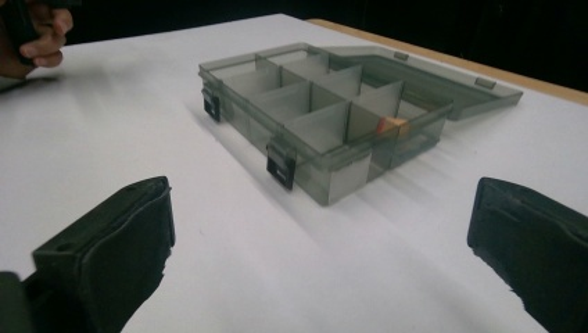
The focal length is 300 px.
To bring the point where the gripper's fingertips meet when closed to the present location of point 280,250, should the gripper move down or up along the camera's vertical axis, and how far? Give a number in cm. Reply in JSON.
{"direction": "down", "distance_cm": 4.2}

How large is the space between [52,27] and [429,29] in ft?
4.67

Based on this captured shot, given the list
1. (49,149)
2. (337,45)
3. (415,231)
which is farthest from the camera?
(337,45)

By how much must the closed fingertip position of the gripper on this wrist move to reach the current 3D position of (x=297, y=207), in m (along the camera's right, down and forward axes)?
(-0.006, 0.021, 0.089)

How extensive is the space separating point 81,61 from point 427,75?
0.48 meters

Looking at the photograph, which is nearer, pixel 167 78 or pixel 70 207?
pixel 70 207

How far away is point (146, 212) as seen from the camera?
0.07 meters

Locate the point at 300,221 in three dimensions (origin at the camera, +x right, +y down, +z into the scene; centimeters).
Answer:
(0.4, 3.5, 19.1)

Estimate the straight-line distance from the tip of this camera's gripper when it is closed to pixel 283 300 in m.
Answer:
0.07

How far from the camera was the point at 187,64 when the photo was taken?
0.42m

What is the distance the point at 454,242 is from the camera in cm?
17.7

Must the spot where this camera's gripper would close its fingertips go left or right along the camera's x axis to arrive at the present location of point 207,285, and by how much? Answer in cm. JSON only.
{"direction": "left", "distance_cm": 5.4}

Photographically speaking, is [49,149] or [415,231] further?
[49,149]

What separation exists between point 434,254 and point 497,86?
0.26 m

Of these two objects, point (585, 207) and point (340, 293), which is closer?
point (340, 293)

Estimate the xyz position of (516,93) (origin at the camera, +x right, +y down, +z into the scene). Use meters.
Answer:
(0.231, -0.075, 0.310)

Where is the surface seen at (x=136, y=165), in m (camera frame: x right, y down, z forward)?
(-0.124, 0.000, 0.238)

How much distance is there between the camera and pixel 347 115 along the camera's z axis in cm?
23.5

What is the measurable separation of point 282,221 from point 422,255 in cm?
8.4

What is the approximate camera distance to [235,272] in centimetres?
16.3

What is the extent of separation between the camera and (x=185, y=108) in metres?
0.31

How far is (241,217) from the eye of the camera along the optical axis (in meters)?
0.19

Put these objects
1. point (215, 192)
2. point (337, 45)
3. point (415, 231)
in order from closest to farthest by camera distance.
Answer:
point (415, 231)
point (215, 192)
point (337, 45)

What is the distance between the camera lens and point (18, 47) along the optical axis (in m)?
0.34

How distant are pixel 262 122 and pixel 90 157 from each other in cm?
15.1

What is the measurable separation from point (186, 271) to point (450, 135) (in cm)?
23.9

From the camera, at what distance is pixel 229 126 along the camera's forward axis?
284 millimetres
